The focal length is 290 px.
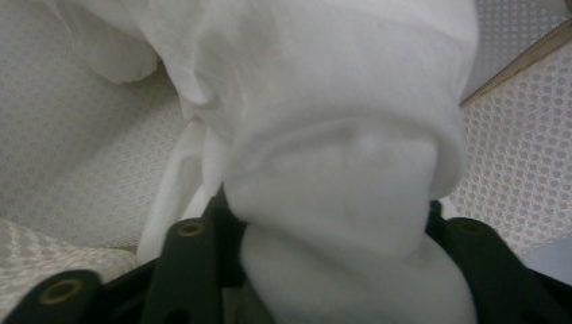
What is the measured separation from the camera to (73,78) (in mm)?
122

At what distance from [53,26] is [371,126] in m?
0.14

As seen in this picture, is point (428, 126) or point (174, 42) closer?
point (428, 126)

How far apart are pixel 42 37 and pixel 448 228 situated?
0.17 meters

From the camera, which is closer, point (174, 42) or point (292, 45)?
point (292, 45)

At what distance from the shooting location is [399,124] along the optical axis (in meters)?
0.06

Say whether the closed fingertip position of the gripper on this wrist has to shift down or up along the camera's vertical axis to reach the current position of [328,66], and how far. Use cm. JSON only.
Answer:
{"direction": "up", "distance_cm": 2.8}

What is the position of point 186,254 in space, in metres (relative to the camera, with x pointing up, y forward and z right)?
(-0.020, 0.063, -0.021)

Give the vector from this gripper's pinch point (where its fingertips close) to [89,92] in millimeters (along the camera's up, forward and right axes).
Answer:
(35, 2, -87)

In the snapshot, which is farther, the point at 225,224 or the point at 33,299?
the point at 225,224

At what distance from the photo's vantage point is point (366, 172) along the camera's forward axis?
0.198ft

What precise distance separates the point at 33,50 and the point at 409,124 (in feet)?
0.48

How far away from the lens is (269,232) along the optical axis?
67 mm

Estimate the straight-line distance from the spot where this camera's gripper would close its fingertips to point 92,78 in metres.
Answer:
0.09

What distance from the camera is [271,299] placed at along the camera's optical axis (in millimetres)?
61

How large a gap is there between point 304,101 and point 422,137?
0.03 meters

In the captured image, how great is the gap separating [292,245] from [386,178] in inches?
0.96

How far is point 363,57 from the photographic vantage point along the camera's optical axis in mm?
63

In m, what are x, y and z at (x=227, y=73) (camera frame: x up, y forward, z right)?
(0.025, 0.081, -0.016)

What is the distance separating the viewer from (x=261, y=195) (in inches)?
2.63

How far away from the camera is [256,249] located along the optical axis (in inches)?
2.63

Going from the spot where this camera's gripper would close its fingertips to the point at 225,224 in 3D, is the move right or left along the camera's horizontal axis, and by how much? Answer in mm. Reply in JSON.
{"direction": "left", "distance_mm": 25}

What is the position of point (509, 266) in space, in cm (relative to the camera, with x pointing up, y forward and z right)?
(-2.2, 6.1, 4.7)

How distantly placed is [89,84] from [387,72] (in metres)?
0.11

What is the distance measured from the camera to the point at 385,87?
0.204ft
